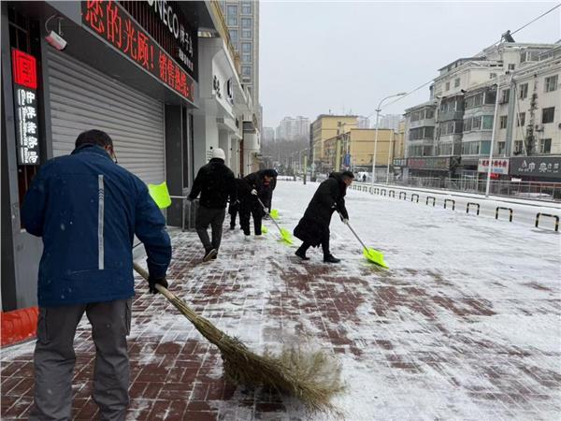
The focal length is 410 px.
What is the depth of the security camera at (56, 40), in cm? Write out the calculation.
Endpoints: (47, 34), (65, 48)
True size ~ 21.6 cm
Size in pixels = sqrt((65 - 47)**2 + (48 - 34)**2) = 23 px
Distance = focal length * true size / size in pixels = 410 * 21.6 / 23 = 385.0 cm
